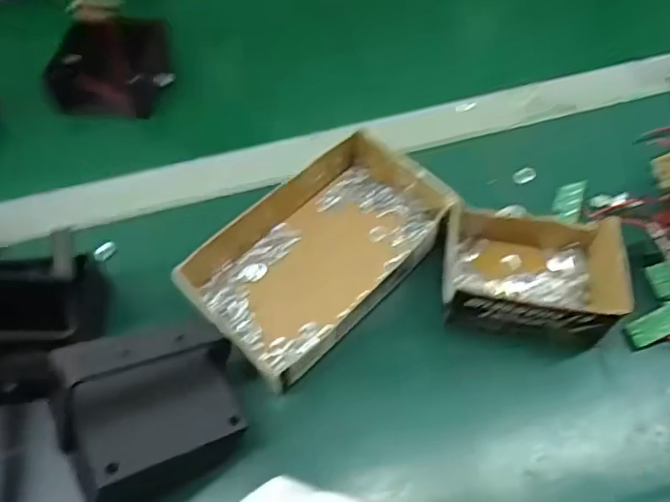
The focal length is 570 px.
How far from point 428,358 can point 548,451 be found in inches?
3.47

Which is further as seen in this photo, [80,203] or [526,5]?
[526,5]

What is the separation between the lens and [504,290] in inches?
15.71

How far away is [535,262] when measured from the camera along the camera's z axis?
0.412m

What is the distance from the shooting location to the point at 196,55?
715 mm

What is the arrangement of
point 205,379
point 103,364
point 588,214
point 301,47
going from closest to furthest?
point 103,364 → point 205,379 → point 588,214 → point 301,47

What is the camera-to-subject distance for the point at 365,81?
783 millimetres

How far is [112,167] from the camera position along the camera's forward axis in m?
0.658

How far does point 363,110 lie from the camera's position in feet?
2.606

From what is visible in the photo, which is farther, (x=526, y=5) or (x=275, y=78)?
(x=275, y=78)

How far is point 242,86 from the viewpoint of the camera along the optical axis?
0.754 metres

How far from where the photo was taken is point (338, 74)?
77.9 centimetres

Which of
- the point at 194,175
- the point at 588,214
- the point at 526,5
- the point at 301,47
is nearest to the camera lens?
the point at 588,214

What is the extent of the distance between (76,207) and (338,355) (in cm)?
24.5

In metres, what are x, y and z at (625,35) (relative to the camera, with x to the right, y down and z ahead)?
(0.310, -0.230, 0.622)

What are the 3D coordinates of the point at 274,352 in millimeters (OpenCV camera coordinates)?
(-40, 67, 375)

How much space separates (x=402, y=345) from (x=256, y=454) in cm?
11.7

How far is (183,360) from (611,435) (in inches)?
10.13

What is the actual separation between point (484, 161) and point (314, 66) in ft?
1.284

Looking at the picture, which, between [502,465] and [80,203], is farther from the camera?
[80,203]

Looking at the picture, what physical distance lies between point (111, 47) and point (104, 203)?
0.461 feet

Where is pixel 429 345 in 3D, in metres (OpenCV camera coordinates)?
(0.062, 0.063, 0.381)

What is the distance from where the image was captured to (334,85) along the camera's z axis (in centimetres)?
78.3
